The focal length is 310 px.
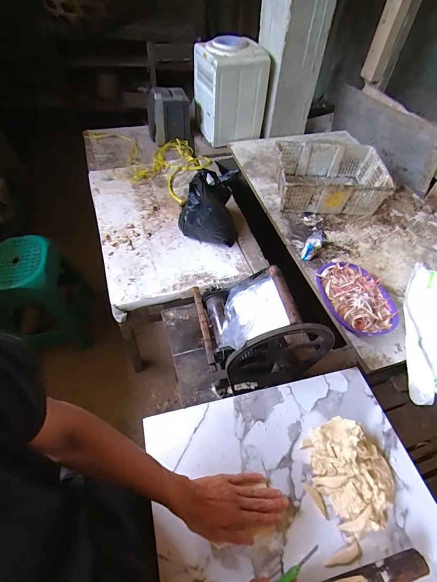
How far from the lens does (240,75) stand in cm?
149.4

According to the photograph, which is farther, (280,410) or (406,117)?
(406,117)

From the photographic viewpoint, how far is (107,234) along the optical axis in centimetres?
127.0

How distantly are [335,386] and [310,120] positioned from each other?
193.0 centimetres

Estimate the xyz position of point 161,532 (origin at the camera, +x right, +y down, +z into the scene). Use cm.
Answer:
(-9.5, 40.4, 51.5)

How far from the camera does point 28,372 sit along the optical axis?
1.078 ft

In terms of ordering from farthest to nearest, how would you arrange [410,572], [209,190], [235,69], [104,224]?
[235,69], [104,224], [209,190], [410,572]

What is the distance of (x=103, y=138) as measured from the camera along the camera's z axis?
1.68 metres

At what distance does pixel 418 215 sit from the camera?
1.43 meters

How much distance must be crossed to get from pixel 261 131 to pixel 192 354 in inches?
54.56

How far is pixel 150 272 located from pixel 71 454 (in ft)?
2.72

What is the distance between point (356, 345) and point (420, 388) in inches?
7.99

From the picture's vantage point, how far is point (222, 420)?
62.7 cm

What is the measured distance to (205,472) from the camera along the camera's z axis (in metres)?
0.57

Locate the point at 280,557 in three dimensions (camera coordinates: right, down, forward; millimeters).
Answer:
(101, 433, 500)

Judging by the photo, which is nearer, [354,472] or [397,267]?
[354,472]

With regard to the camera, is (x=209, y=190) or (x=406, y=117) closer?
(x=209, y=190)

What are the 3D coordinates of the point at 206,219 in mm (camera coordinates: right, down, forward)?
(-47, -270, 1169)

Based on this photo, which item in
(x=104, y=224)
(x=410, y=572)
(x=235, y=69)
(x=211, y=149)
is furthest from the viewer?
(x=211, y=149)

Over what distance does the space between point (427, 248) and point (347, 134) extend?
3.213ft

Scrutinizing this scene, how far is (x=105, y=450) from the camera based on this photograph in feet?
1.38

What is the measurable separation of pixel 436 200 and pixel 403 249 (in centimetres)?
39.7

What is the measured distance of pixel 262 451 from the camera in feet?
1.96
